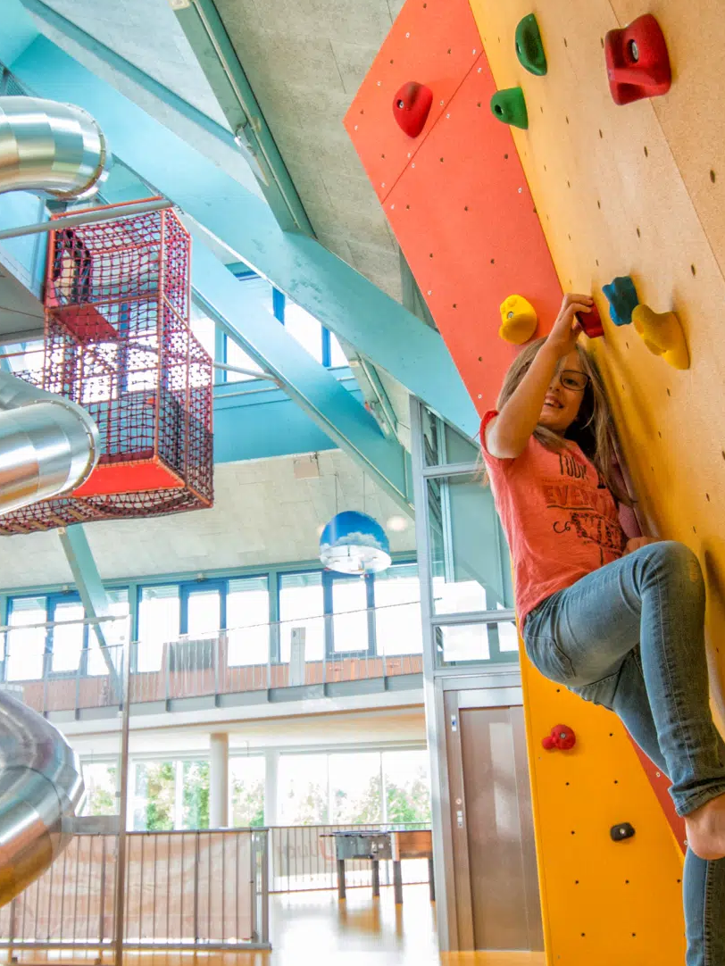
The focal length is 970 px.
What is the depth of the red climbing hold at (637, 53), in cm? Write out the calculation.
Opposite edges: (639, 16), (657, 95)
Real size ≈ 9.0 cm
Size in the image = √((657 − 639)² + (95 − 16)²) = 81 px
Depth = focal length × real size ÷ size in the image = 970 × 9.0 ÷ 81 = 107.8 cm
